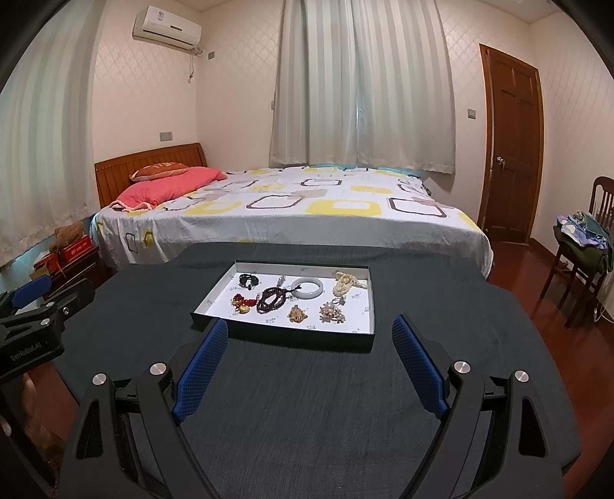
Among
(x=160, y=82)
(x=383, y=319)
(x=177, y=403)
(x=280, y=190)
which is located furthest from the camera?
(x=160, y=82)

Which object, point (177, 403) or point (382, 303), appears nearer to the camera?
point (177, 403)

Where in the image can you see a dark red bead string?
(271, 299)

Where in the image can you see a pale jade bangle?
(307, 289)

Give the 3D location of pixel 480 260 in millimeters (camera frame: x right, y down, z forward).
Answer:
(566, 11, 635)

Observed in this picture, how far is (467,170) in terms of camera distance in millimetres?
1709

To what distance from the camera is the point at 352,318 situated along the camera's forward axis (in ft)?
1.358

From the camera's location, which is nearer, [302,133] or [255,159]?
[302,133]

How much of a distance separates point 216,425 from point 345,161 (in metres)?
1.988

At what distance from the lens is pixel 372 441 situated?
0.691 ft

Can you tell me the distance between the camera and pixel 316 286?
0.514 meters

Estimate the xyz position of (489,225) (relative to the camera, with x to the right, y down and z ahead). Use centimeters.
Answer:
(180.2, -32.2, 185.3)

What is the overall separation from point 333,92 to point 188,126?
1.498 m

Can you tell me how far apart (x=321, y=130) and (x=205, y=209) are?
4.435ft

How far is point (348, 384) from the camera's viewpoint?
0.967 ft

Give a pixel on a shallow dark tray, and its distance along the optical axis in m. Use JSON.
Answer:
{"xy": [284, 338], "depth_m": 0.365}

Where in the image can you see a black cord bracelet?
(248, 280)

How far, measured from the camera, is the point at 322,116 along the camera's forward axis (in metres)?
1.748

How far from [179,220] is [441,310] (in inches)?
38.00

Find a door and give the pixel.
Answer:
[512,154]

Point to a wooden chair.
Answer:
[583,253]

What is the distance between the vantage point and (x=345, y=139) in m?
1.791

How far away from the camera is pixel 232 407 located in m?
0.259
